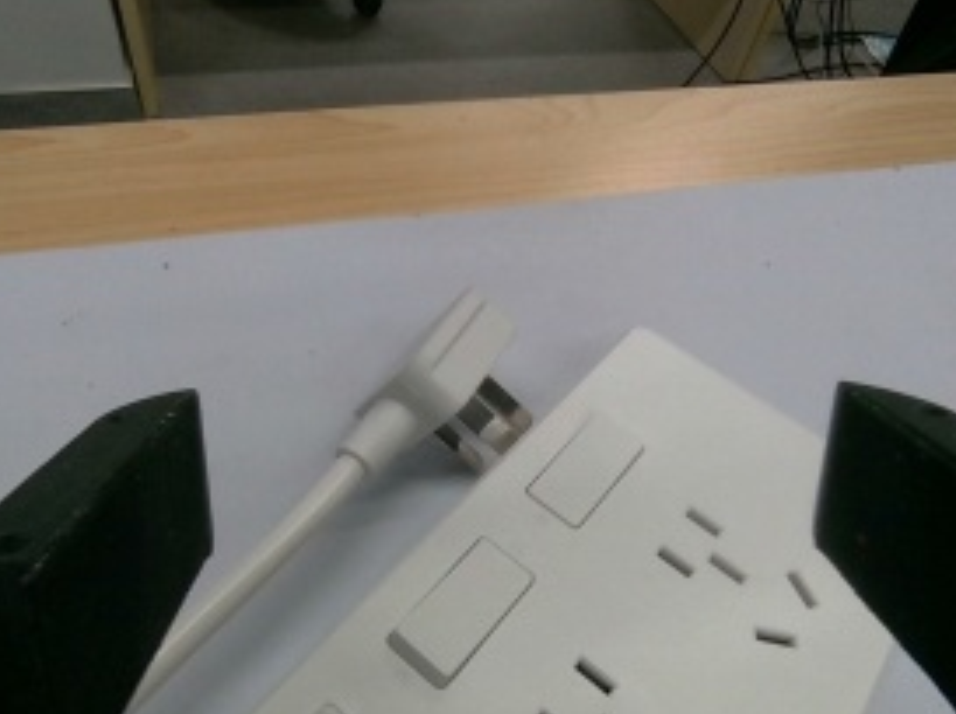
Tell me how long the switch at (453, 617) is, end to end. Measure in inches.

About 1.1 inches

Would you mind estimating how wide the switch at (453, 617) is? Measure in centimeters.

About 1.4 centimeters

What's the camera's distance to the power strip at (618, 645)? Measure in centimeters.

About 14.5 centimeters

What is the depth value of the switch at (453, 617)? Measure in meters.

About 0.143 meters

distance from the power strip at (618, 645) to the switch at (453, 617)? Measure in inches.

About 1.3 inches

